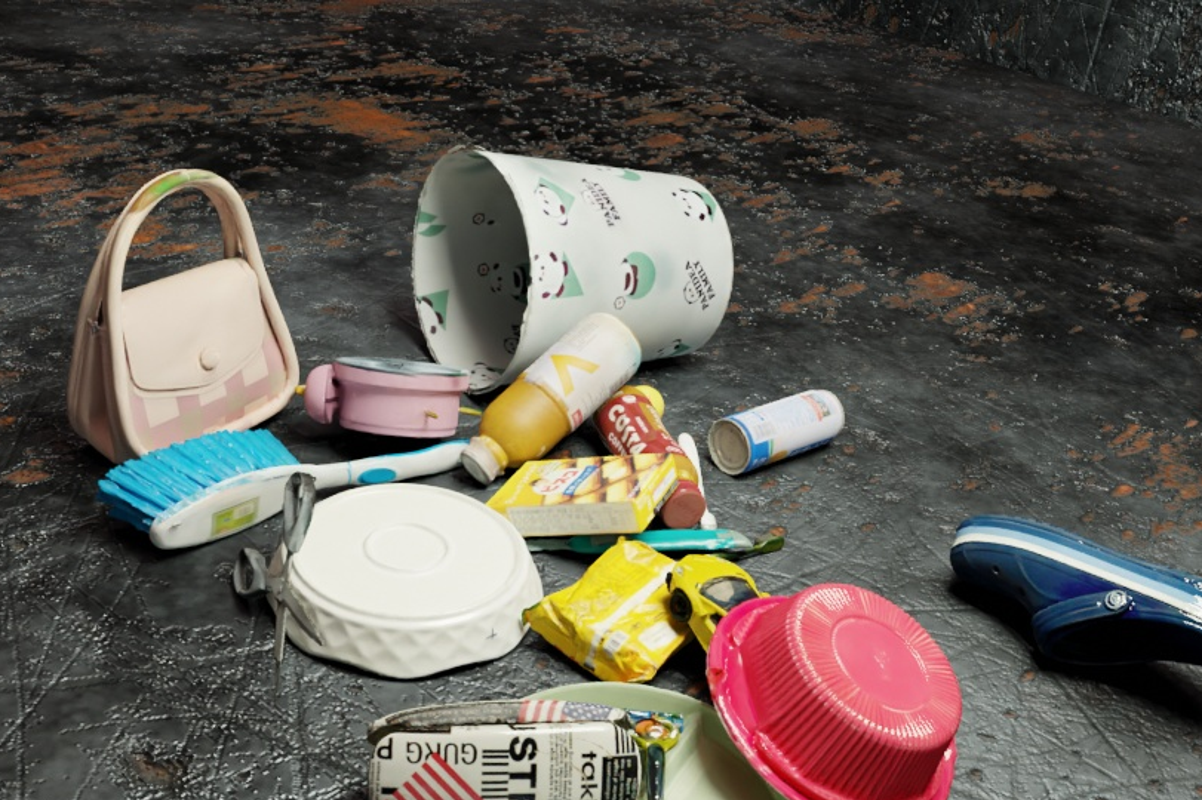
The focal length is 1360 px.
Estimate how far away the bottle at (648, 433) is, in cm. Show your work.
Opposite edges: (619, 389), (690, 528)
Real span parallel to the image plane ≈ 13.7 cm
Span in the image = sqrt((690 - 619)^2 + (528 - 389)^2) = 156 px
Depth = focal length * real span / span in the image = 1360 * 13.7 / 156 = 119.4 cm
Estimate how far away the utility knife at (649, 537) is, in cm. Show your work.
Opposite edges: (528, 542), (751, 540)
Real span parallel to the image plane ≈ 18.1 cm
Span in the image = sqrt((751 - 528)^2 + (542 - 540)^2) = 223 px
Depth = focal length * real span / span in the image = 1360 * 18.1 / 223 = 110.4 cm
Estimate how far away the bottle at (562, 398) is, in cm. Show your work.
Opposite edges: (470, 476), (630, 329)
Real span parallel to the image plane ≈ 19.1 cm
Span in the image = sqrt((630 - 470)^2 + (476 - 329)^2) = 217 px
Depth = focal length * real span / span in the image = 1360 * 19.1 / 217 = 119.7 cm
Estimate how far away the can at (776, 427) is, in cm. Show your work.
Opposite edges: (709, 453), (842, 405)
Real span parallel to the image plane ≈ 13.2 cm
Span in the image = sqrt((842 - 709)^2 + (453 - 405)^2) = 141 px
Depth = focal length * real span / span in the image = 1360 * 13.2 / 141 = 127.3 cm
